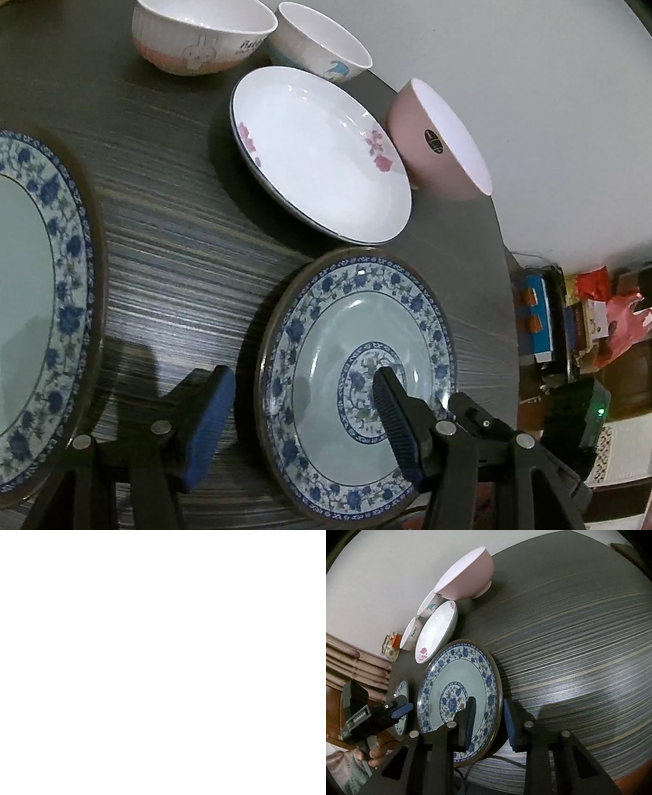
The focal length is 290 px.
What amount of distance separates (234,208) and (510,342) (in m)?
0.509

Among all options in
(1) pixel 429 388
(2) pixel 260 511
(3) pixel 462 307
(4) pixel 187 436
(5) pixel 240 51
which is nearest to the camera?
(4) pixel 187 436

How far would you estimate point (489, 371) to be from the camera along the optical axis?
34.0 cm

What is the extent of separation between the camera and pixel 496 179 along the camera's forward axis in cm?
59.6

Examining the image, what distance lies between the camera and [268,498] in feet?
0.399

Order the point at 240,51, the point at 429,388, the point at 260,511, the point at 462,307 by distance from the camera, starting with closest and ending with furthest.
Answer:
1. the point at 260,511
2. the point at 240,51
3. the point at 429,388
4. the point at 462,307

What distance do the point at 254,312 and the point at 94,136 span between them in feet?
0.499

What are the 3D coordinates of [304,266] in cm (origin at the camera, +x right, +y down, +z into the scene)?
(-1.4, 0.1, 19.0)

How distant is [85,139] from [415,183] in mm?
292

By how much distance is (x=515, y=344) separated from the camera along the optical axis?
1.517 ft

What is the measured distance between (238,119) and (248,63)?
0.413ft

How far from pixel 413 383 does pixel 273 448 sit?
0.139 m

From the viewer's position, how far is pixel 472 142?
0.317 meters

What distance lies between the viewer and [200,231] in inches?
5.99

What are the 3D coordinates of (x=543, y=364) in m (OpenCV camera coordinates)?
(0.861, 0.357, 0.839)

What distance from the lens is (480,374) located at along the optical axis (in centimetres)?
31.8

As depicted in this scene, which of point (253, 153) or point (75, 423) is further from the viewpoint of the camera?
point (253, 153)

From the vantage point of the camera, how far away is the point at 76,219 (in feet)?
0.301

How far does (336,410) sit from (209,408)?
0.335ft

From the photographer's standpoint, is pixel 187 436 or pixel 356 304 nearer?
pixel 187 436

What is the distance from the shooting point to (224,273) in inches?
6.06

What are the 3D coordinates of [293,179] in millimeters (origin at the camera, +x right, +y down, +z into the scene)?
(-23, -61, 200)

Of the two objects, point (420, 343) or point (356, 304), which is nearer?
point (356, 304)
